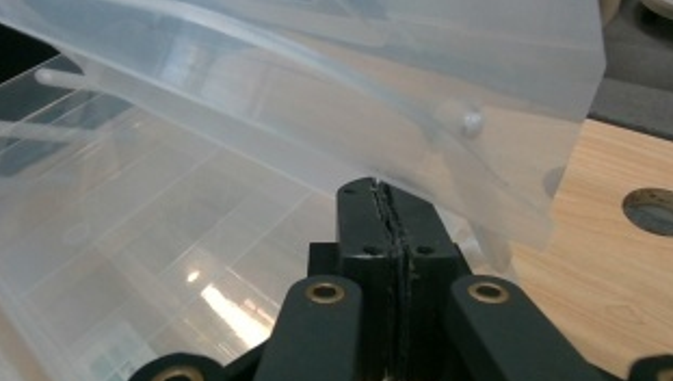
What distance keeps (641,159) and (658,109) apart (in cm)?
116.8

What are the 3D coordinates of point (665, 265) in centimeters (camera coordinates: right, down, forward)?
(21.8, 4.9, 31.0)

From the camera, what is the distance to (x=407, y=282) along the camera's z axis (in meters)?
0.08

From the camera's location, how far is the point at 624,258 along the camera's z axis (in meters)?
0.32

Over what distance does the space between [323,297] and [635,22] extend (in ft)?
6.68

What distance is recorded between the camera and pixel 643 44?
5.157 ft

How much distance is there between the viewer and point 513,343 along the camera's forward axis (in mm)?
61

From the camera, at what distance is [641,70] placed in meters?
1.47

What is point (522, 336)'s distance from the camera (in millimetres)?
63

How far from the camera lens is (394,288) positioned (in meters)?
0.08

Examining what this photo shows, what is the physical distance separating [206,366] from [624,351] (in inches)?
11.44

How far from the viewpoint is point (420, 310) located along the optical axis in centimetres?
8.2

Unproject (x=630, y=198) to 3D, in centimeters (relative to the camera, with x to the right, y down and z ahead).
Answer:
(22.7, 0.6, 36.0)

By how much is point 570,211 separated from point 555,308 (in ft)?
0.30

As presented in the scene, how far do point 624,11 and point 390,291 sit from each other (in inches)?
82.84

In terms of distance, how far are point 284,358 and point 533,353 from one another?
0.03 meters

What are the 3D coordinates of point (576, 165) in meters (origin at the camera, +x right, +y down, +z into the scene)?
(0.201, -0.021, 0.392)

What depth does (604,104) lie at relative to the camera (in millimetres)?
1383
